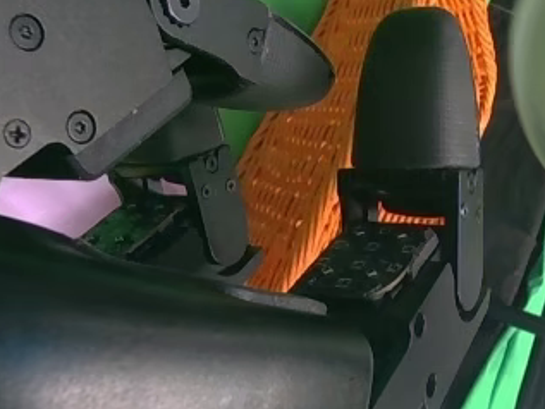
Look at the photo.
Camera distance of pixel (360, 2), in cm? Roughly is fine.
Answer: Approximately 41 centimeters
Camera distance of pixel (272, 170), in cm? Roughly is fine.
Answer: Approximately 38 centimeters
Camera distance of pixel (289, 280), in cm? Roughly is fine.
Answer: Approximately 33 centimeters
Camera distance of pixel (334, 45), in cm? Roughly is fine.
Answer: Approximately 40 centimeters
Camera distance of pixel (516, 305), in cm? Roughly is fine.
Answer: Approximately 88 centimeters
